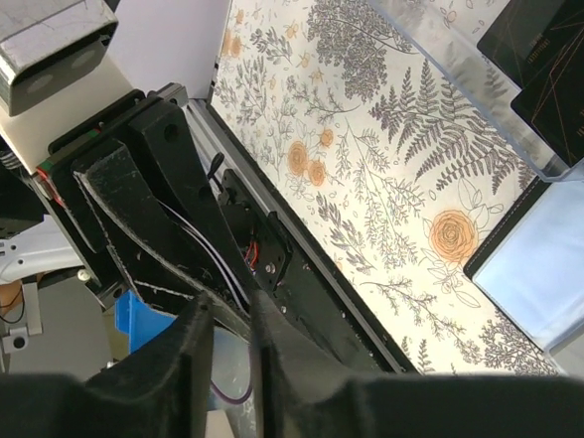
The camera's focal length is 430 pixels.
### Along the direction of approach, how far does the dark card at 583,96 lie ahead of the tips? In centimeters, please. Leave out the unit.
10.7

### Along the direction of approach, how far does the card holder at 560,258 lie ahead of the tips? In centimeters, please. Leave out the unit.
7.3

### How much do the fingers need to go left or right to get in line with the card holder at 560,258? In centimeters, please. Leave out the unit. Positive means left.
-19.6

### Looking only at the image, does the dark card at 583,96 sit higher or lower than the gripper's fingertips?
higher

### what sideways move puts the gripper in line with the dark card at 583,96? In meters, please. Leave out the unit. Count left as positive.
-0.173

